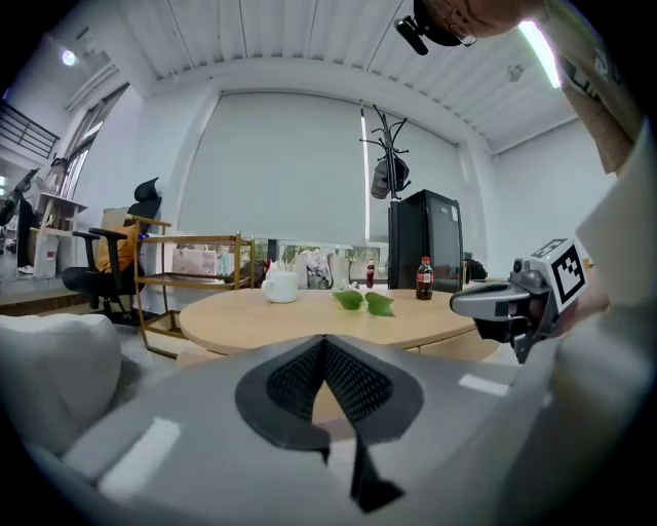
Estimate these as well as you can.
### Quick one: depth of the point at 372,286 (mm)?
1274 mm

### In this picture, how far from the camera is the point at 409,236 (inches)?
39 in

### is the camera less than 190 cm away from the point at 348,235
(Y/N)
Y

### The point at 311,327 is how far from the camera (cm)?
29 cm

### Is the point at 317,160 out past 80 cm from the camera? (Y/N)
Y

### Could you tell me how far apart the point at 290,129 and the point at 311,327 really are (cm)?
181 cm

